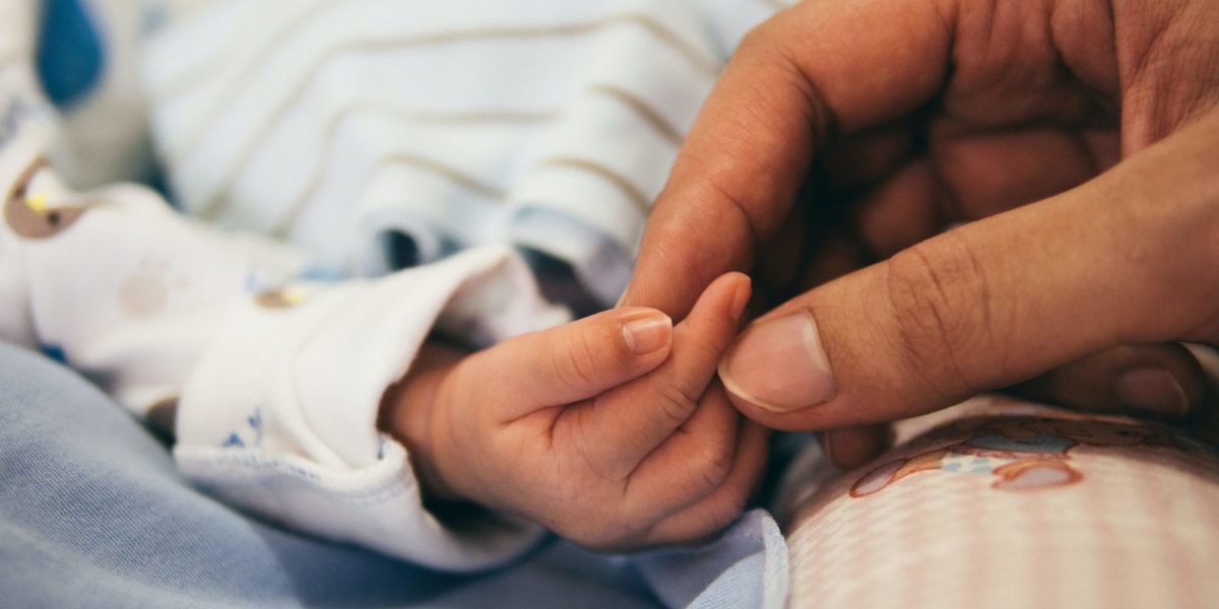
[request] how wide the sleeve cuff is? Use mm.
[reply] roughly 52 mm
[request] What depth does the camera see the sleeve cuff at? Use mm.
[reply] roughly 139 mm
